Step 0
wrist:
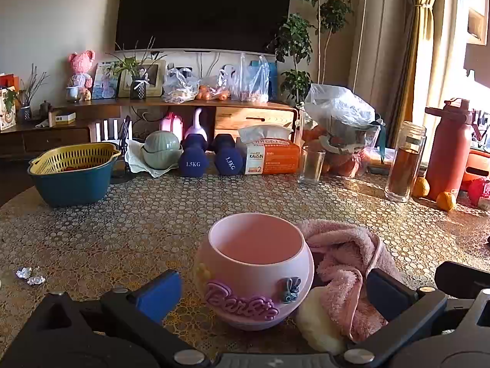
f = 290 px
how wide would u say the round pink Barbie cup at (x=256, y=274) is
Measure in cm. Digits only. 9.5
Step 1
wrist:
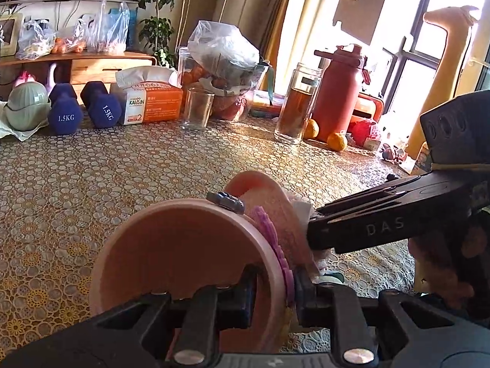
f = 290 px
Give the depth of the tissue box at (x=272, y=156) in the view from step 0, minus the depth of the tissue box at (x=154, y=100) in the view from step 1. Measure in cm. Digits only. 14.7
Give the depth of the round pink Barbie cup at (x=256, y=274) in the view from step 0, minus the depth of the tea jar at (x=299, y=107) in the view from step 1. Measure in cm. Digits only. -37.5
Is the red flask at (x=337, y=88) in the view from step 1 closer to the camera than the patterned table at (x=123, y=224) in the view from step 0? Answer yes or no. No.
